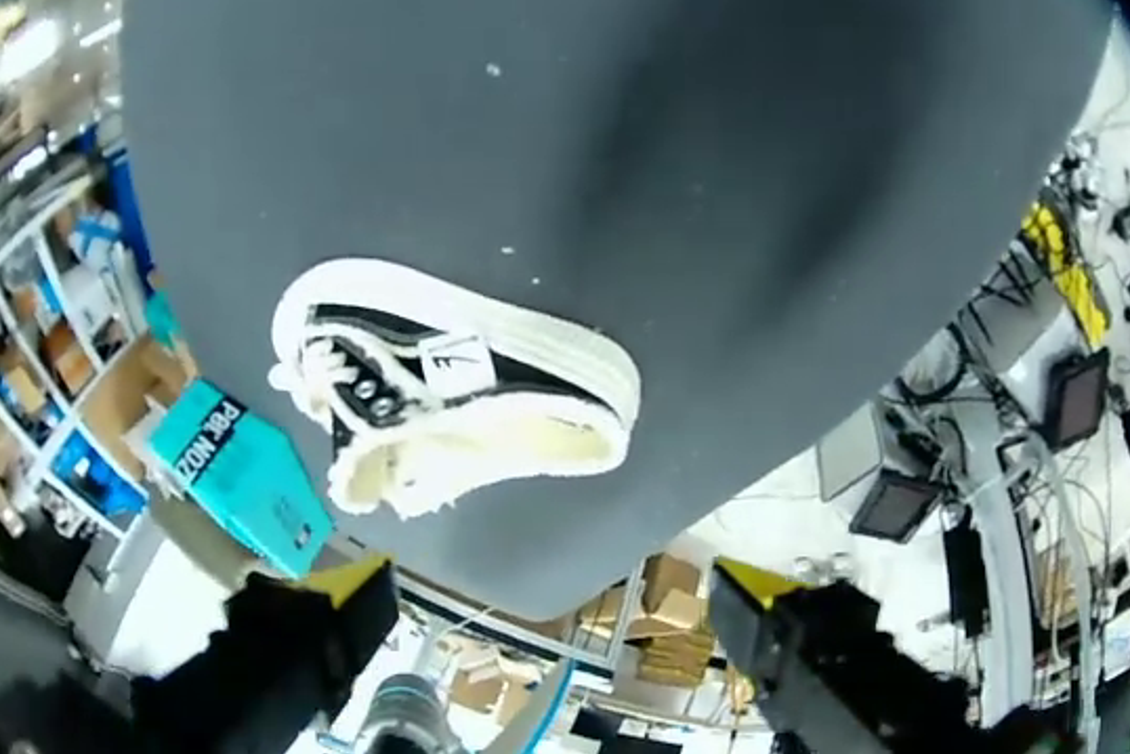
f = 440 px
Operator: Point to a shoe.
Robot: (456, 410)
